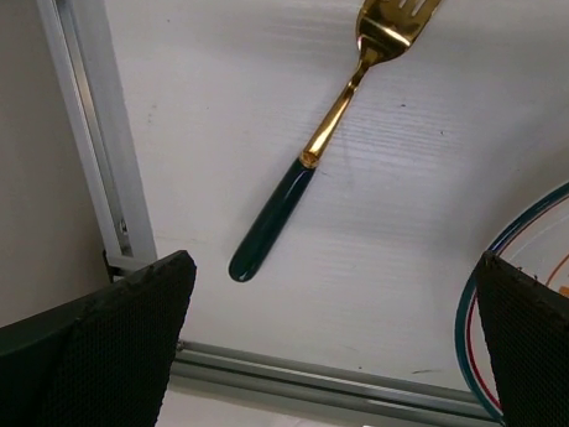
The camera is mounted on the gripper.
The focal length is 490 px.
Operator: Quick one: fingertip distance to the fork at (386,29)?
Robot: 9.1 centimetres.
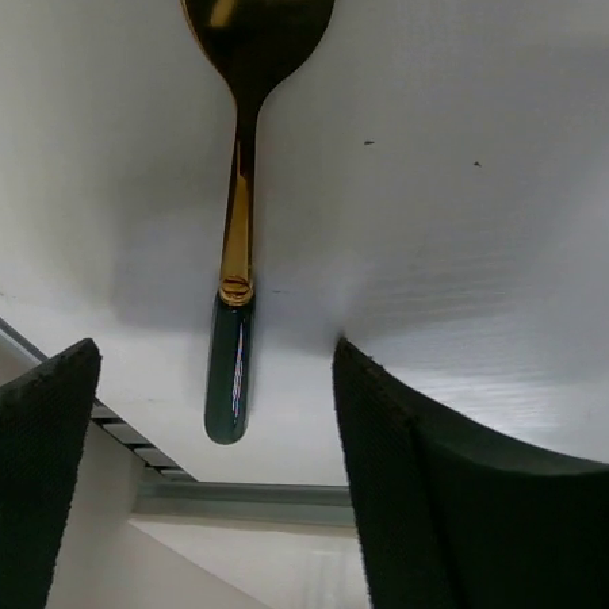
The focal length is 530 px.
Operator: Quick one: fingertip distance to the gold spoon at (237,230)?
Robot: 4.5 centimetres.
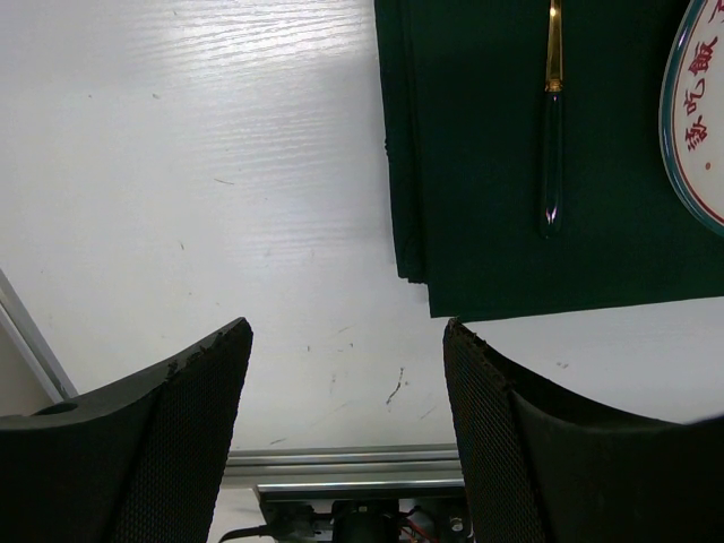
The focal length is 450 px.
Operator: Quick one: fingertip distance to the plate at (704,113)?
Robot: 21.1 centimetres.
